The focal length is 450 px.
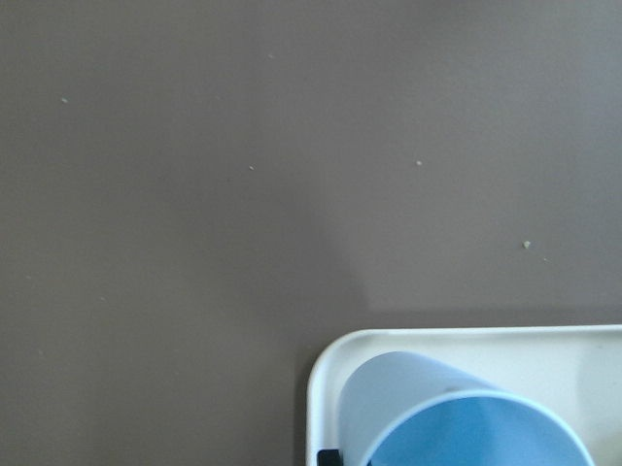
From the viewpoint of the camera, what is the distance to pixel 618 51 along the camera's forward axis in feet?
0.901

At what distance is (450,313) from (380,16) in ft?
0.579

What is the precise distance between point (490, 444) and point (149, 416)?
176mm

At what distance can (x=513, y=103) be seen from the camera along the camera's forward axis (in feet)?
0.878

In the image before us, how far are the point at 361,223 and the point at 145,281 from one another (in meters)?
0.123

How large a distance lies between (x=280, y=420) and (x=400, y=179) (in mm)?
153

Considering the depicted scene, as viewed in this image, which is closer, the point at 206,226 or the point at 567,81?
the point at 206,226

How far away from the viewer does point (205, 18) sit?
25.0cm

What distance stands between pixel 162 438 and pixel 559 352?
0.232 m

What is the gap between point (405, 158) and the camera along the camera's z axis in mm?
261

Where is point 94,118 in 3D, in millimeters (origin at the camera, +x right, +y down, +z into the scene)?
(-117, -63, 244)

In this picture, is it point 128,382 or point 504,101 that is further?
point 504,101

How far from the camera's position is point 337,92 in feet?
0.845

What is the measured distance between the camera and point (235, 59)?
252 millimetres

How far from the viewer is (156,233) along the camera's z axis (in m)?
0.247

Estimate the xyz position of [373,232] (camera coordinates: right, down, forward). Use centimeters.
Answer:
(3.6, -0.2, 25.9)

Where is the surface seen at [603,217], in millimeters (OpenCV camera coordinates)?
(176, -11, 272)

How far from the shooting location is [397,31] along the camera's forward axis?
10.28 inches

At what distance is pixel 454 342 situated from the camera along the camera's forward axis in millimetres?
261

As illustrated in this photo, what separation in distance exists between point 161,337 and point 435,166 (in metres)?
0.182
